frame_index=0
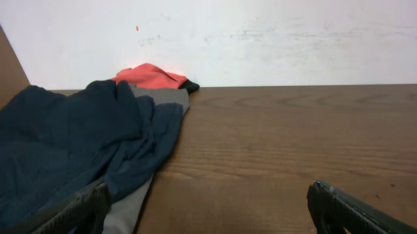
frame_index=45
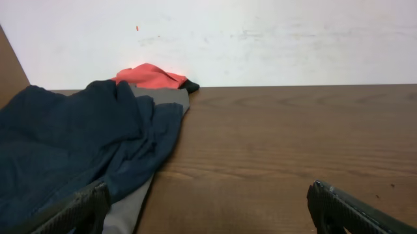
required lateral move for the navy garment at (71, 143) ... left
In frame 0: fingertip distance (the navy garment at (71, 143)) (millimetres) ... 305
